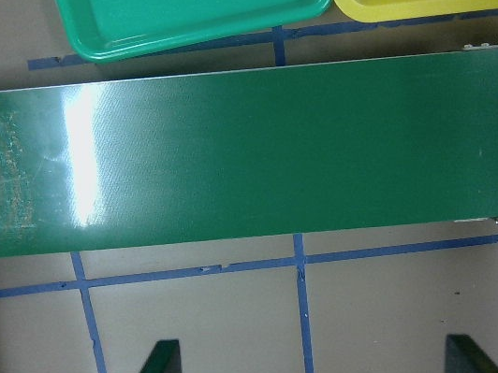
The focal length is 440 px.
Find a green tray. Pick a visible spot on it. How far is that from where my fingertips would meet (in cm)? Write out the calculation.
Where the fingertips would meet: pixel (310, 347), depth ≈ 16.0 cm
Green tray: pixel (123, 12), depth ≈ 41.8 cm
Forward = object depth - fingertip depth = 41.8 - 16.0 = 25.8 cm
Right of the fingertips ≈ -16.1 cm
Down from the fingertips ≈ -22.9 cm
Total distance = sqrt(forward^2 + right^2 + down^2) = sqrt(25.8^2 + (-16.1)^2 + (-22.9)^2) = 38.1 cm
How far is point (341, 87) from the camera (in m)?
0.372
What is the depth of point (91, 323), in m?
0.501
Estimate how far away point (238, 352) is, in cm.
51.2
